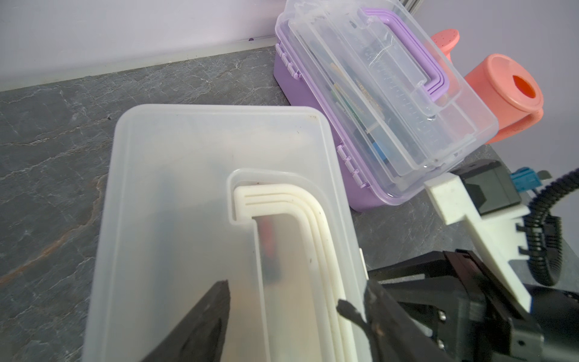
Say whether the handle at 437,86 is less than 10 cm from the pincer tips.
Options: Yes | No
No
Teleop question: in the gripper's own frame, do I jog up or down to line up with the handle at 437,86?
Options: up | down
up
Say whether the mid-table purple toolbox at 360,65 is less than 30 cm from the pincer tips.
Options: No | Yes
Yes
